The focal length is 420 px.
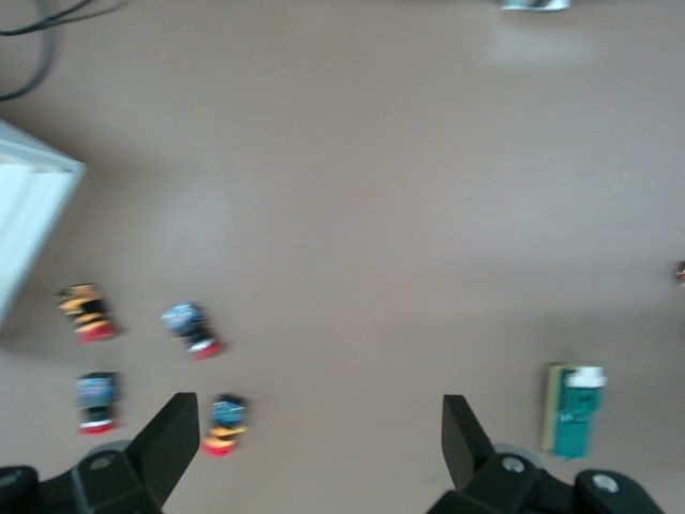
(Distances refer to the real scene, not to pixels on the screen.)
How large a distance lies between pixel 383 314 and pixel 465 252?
14.2 cm

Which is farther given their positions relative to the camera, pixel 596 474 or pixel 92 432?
pixel 92 432

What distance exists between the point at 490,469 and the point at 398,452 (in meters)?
0.53

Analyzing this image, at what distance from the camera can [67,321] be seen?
0.57m

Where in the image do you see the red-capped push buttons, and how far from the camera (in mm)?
(226, 423), 552 mm

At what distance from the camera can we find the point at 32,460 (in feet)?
1.90

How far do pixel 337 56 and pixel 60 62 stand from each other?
1.216 ft

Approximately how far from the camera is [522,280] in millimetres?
580

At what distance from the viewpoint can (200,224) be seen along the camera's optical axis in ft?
1.86

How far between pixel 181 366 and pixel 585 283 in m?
0.58

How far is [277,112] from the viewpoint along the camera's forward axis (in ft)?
1.84

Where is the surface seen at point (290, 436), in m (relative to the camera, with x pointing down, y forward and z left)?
(0.247, 0.584, 0.078)

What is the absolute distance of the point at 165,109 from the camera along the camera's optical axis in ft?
1.83

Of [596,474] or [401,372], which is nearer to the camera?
[596,474]

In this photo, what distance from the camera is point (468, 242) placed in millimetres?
576

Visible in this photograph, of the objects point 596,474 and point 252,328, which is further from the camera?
point 252,328

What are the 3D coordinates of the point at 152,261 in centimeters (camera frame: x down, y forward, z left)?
(0.0, 56.7, 26.5)

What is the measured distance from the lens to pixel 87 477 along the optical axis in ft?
0.33
